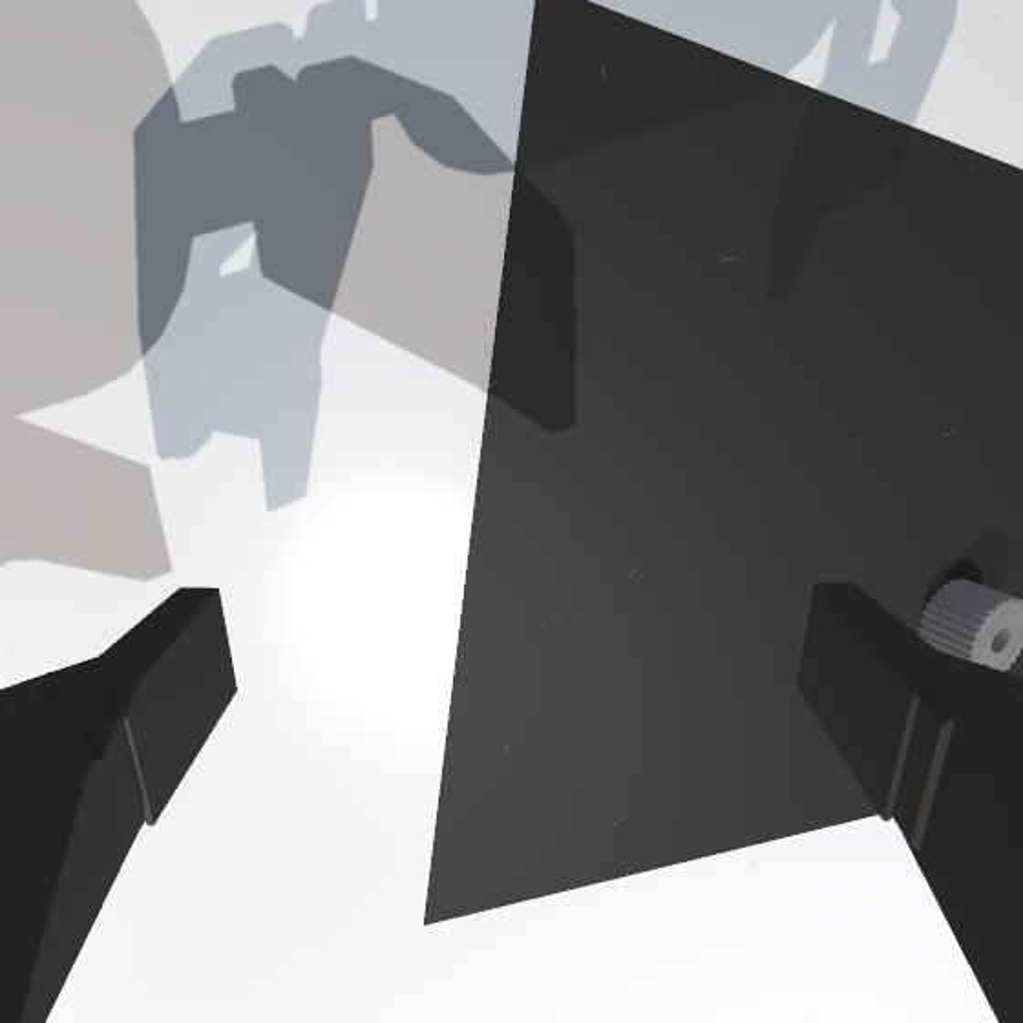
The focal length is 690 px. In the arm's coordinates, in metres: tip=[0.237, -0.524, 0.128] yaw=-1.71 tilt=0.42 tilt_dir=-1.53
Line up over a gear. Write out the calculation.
Gear: pixel (974, 623)
Where the gripper would land: (429, 548)
Offset right in the picture ≈ 0.172 m
Offset up in the picture ≈ -0.047 m
Picture right, in the arm's axes = (cos(yaw), sin(yaw)) = (cos(-1.71), sin(-1.71)) = (-0.139, -0.990)
Picture up, in the arm's axes = (-sin(yaw), cos(yaw)) = (0.990, -0.139)
Move = offset right * picture right + offset up * picture up = 0.172 * (-0.139, -0.990) + (-0.047) * (0.990, -0.139) = (-0.070, -0.164) m
Goal = tip + move = (0.237, -0.524) + (-0.070, -0.164) = (0.167, -0.688) m
Length of the move = sqrt((-0.070)^2 + (-0.164)^2) = 0.178 m
Lined up before the move (within 0.02 m)? 0.178 >= 0.02, so no
